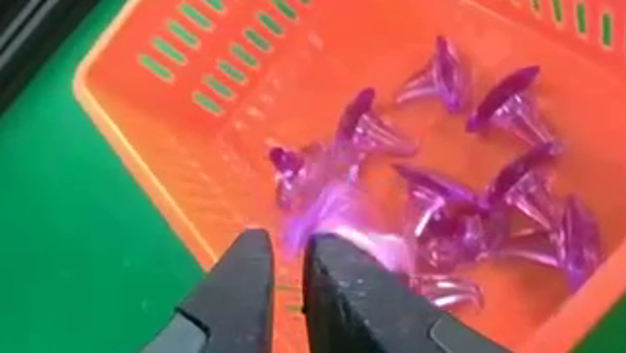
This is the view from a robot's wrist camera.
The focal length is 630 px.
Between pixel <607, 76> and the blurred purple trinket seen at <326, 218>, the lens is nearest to pixel <607, 76>.
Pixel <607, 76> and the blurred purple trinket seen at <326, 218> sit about 8.3 centimetres from each other.
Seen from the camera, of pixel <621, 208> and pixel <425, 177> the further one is pixel <425, 177>.
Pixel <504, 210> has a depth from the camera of 16.9 centimetres.
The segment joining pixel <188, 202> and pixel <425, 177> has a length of 6.7 centimetres.
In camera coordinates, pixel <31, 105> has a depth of 30.0 centimetres.
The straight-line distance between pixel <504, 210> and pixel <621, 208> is 2.6 centimetres.
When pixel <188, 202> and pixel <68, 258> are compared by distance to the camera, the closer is pixel <188, 202>.
